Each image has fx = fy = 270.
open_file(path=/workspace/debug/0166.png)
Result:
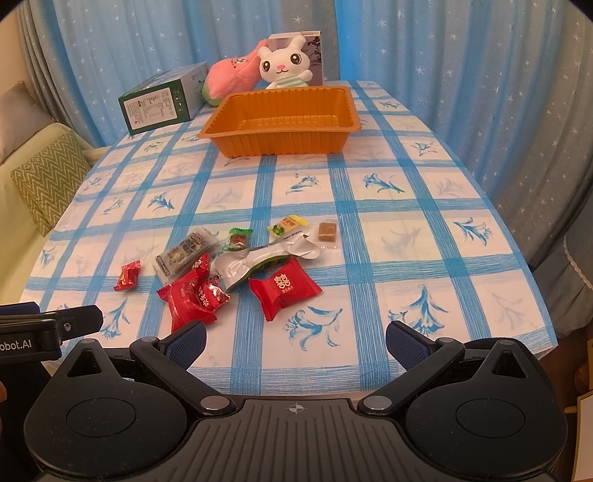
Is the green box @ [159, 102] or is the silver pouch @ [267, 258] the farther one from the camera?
the green box
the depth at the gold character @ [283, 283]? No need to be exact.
about 267mm
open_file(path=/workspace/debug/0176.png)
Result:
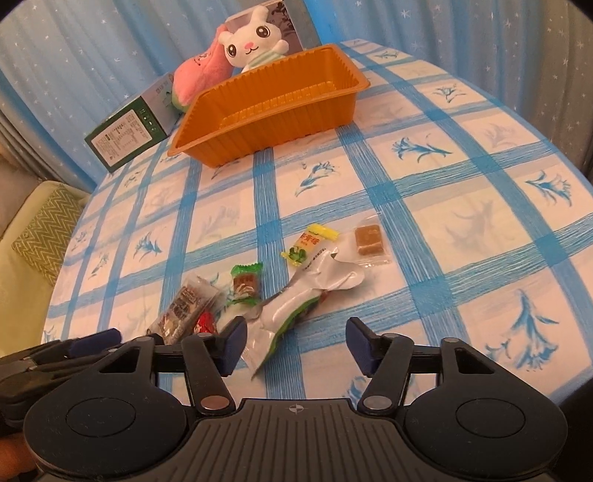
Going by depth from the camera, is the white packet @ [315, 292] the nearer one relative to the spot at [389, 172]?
yep
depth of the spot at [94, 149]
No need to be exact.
about 519mm
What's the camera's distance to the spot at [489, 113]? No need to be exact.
about 261mm
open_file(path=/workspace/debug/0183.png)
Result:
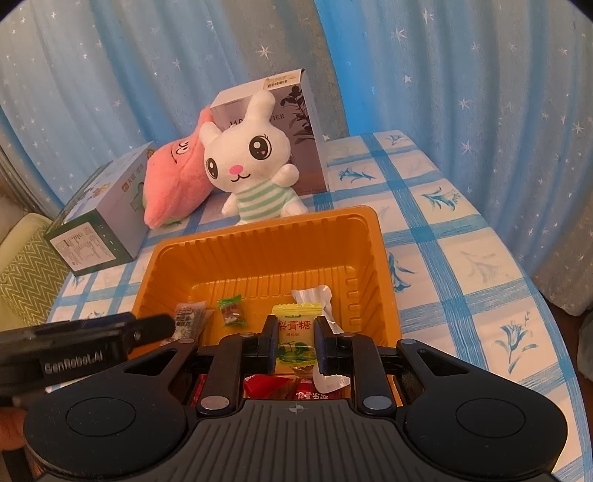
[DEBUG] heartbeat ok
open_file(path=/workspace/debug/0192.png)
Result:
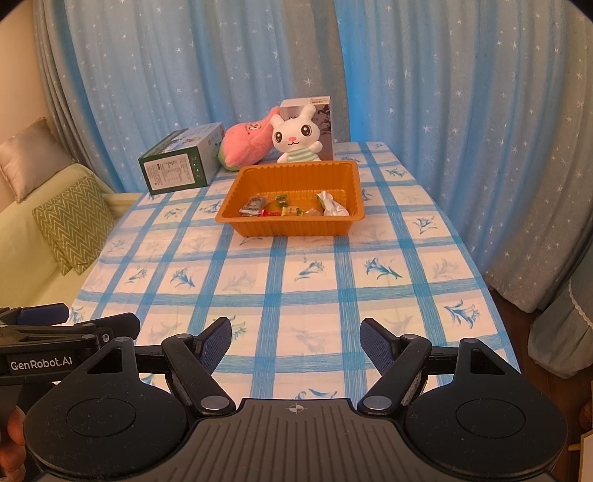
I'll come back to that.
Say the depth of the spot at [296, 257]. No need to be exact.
about 494mm
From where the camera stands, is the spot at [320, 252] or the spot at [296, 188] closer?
the spot at [320, 252]
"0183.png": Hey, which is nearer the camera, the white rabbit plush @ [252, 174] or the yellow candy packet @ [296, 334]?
the yellow candy packet
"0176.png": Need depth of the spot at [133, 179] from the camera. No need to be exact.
about 477mm
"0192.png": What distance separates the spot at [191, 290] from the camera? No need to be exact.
about 461mm
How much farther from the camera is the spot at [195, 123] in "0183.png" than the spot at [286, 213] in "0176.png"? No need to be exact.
332mm
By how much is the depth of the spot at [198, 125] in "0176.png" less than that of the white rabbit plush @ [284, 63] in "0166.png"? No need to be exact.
134mm
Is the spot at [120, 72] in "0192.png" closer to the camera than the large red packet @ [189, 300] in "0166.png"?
nope
